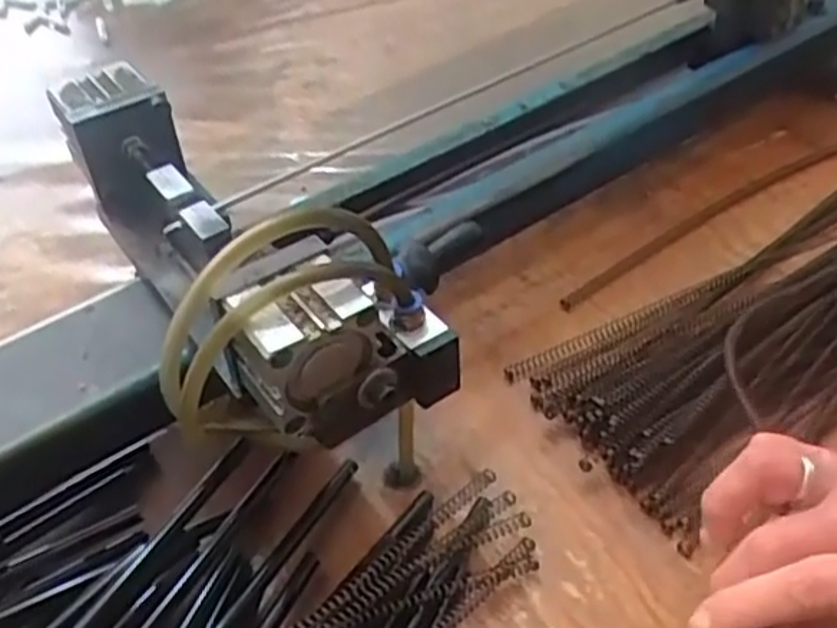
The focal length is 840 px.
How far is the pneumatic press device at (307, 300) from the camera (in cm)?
42.4
